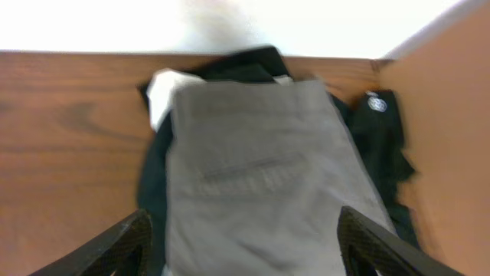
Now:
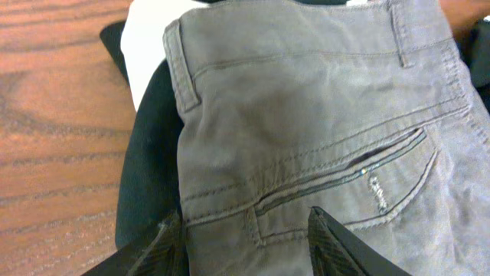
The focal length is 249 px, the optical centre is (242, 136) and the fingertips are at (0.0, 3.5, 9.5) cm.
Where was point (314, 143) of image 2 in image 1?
[237, 155]
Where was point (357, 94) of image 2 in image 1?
[269, 132]
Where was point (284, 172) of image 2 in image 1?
[218, 167]
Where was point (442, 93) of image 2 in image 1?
[320, 136]
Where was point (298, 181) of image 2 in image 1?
[226, 172]
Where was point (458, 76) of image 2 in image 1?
[332, 128]
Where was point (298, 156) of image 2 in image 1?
[227, 160]
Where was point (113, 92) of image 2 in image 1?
[141, 118]
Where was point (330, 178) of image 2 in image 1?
[243, 172]
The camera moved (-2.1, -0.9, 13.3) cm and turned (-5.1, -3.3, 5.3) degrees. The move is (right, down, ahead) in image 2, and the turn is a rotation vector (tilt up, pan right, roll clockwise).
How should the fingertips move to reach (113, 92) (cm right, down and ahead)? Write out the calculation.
Same point in image 1: (141, 118)
Lens distortion: small
Corrected for the turn = (141, 118) rotated by (5.1, 3.3, -5.3) degrees = (154, 105)
Parallax in x = 154 − 113 = 41 px
Pixels from centre = 154 − 242 = -88 px
Depth = (focal length × move right − pixels from centre × move ahead) / parallax = (249 × (-2.1) − (-88) × 13.3) / 41 = (-522.9 − (-1170.4)) / 41 = 647.5 / 41 = 15.8 cm
Right of the camera = (x − centre x) × depth / focal length = (113 − 242) × 15.8 / 249 = -8.2 cm
Down from the camera = (y − centre y) × depth / focal length = (92 − 136) × 15.8 / 249 = -2.8 cm
Offset = (right, down, depth) − fingertips = (-8.2, -2.8, 15.8) − (0.0, 3.5, 9.5) = (-8.2, -6.3, 6.3) cm
Would closing now pinch that exact spot? no
